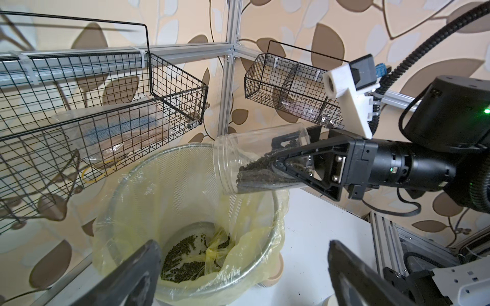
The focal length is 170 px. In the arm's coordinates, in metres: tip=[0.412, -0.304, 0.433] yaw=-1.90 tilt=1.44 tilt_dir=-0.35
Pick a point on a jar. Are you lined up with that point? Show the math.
Jar: at (237, 174)
Going straight down, the gripper lands: below the image
Offset right in the image ≈ 0.000 m
Offset up in the image ≈ 0.123 m
Image right, in the arm's axes = (cos(yaw), sin(yaw)) = (cos(-1.90), sin(-1.90)) = (-0.323, -0.946)
Image up, in the arm's axes = (-sin(yaw), cos(yaw)) = (0.946, -0.323)
Move = offset right × image right + offset up × image up = 0.000 × (-0.323, -0.946) + 0.123 × (0.946, -0.323) = (0.116, -0.040) m
Target = tip + move = (0.412, -0.304) + (0.116, -0.040) = (0.528, -0.344) m
Length of the move = √(0.116² + (-0.040)²) = 0.123 m
Lined up (within 0.02 m)? 0.123 ≥ 0.02, so no
